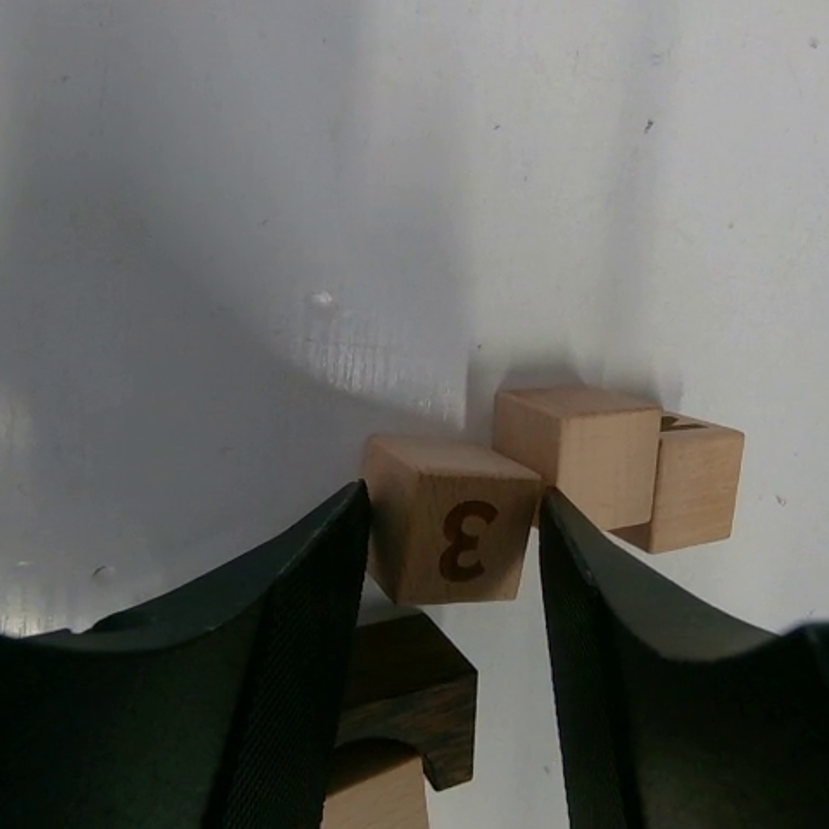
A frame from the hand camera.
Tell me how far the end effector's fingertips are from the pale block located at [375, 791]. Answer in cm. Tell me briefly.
Close to 6.4 cm.
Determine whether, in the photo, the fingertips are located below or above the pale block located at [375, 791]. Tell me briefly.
The fingertips appear above the pale block located at [375, 791] in the photo.
